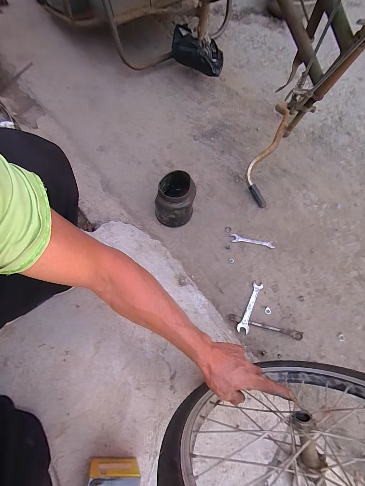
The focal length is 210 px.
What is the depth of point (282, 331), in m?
0.649
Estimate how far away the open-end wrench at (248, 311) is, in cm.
67.8
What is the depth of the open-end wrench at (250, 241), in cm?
76.6
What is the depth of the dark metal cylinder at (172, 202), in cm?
72.4
